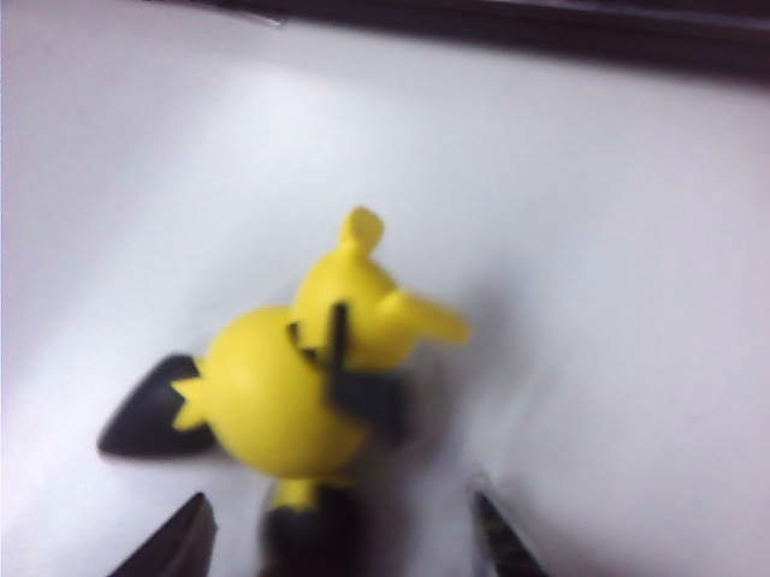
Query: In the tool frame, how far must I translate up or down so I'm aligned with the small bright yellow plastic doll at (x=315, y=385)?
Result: 0.021 m up
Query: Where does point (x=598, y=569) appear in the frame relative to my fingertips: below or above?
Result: below
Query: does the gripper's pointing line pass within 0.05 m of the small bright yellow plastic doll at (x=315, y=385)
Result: yes
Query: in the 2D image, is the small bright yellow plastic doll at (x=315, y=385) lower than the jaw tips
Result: no
